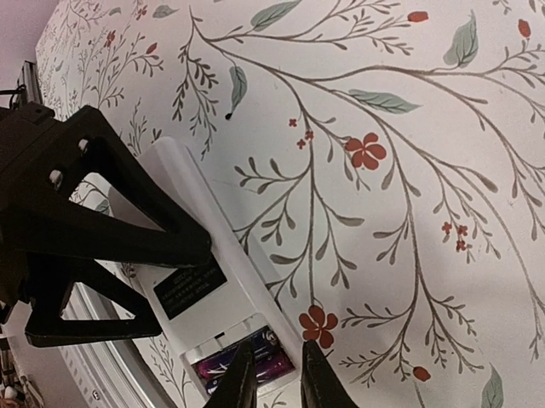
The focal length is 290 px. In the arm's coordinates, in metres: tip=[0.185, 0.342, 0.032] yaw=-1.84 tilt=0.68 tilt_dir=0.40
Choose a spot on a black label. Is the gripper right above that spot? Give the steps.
Black label: pixel (188, 285)
Where the gripper would land: (277, 350)
Gap right in the image ~ -0.044 m
Gap up in the image ~ 0.019 m
Image right, in the arm's axes = (cos(yaw), sin(yaw)) = (cos(-1.84), sin(-1.84)) = (-0.266, -0.964)
Image up, in the arm's axes = (-sin(yaw), cos(yaw)) = (0.964, -0.266)
Move = gap right * image right + gap up * image up = -0.044 * (-0.266, -0.964) + 0.019 * (0.964, -0.266) = (0.030, 0.037) m
Goal = tip + move = (0.185, 0.342) + (0.030, 0.037) = (0.215, 0.379) m
Distance to move = sqrt(0.030**2 + 0.037**2) = 0.048 m
Lined up (within 0.02 m)? 0.048 >= 0.02, so no
